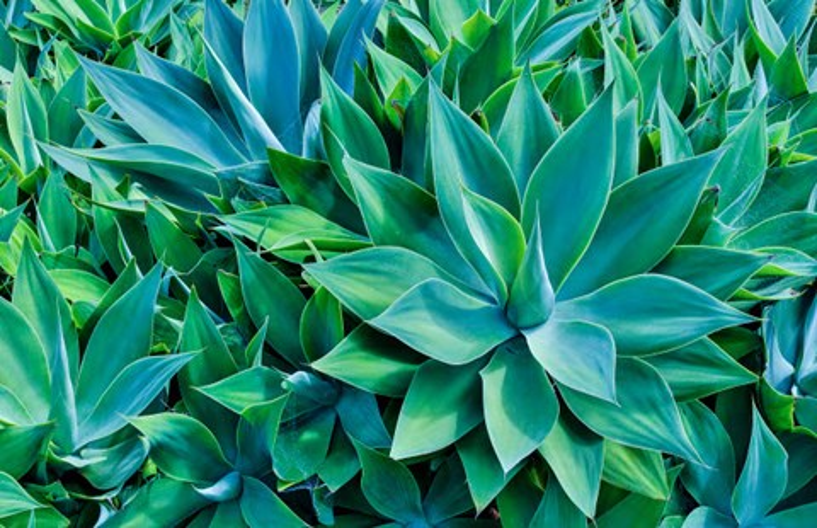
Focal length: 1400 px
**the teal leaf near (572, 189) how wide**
0.15 m.

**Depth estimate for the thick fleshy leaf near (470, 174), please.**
2.80 m.

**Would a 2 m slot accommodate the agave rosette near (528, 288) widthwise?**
Yes.

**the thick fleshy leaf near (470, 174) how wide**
0.15 m.

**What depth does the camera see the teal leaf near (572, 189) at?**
2.75 m.

